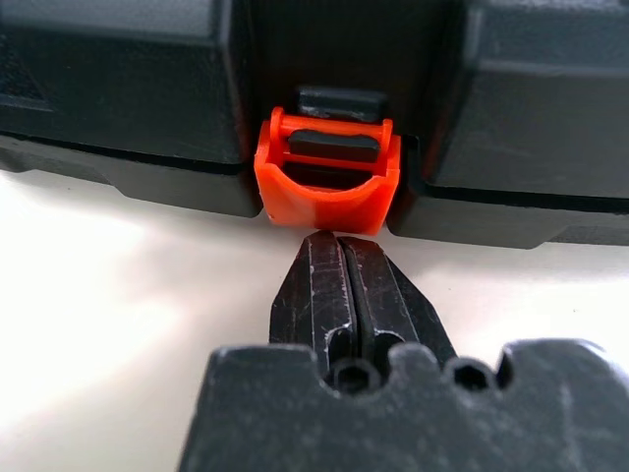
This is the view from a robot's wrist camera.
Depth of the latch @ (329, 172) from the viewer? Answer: around 0.08 m
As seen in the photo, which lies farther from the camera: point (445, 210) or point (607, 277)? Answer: point (607, 277)
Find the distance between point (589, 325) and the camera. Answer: around 0.10 m
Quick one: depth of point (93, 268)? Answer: around 0.11 m
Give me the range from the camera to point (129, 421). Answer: around 0.09 m
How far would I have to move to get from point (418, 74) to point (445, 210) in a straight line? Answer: around 0.03 m
